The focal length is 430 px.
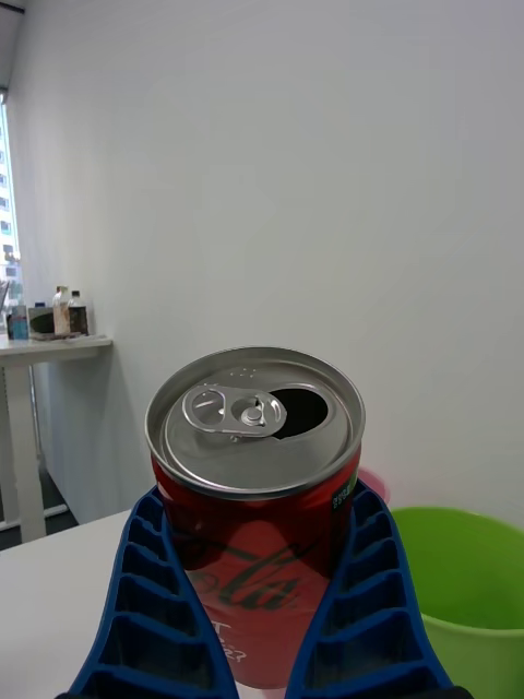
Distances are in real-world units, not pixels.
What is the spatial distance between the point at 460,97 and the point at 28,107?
2322mm

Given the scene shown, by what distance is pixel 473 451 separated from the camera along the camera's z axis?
0.488 metres

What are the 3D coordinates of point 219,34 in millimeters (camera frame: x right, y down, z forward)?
(-70, -596, 793)

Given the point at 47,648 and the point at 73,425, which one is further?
the point at 73,425

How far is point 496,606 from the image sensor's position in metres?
0.388

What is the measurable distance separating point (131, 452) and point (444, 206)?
1.272 m

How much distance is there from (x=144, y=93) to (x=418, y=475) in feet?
3.615

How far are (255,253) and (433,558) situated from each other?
555 millimetres

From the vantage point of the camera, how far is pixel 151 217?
1.130 metres

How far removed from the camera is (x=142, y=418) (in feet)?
4.462

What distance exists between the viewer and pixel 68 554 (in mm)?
751

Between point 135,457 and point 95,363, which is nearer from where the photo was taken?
point 135,457

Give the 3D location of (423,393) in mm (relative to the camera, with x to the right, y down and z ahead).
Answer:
(206, 51, 533)

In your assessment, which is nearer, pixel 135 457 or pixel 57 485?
pixel 135 457

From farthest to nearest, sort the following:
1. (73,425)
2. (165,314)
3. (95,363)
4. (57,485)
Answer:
(57,485)
(73,425)
(95,363)
(165,314)

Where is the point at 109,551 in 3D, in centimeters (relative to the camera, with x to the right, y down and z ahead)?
(-26.3, 35.3, 75.8)

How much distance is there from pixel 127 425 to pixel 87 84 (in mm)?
1160

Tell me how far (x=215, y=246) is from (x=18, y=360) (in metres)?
0.934

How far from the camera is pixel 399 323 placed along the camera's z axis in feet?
1.809

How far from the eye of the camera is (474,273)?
1.526 ft

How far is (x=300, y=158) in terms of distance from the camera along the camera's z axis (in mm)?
660

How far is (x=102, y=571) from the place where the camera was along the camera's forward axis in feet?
2.288

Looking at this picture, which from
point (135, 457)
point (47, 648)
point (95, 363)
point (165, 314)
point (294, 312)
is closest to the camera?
point (47, 648)
